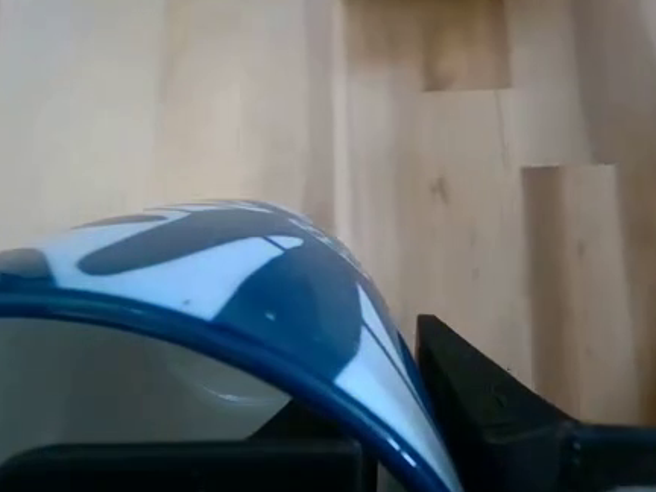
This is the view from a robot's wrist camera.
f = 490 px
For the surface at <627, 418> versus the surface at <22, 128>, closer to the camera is the surface at <627, 418>.
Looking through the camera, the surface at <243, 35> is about 25 cm away.
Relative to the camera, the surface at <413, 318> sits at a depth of 22 cm.
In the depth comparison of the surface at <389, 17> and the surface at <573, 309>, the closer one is the surface at <573, 309>.
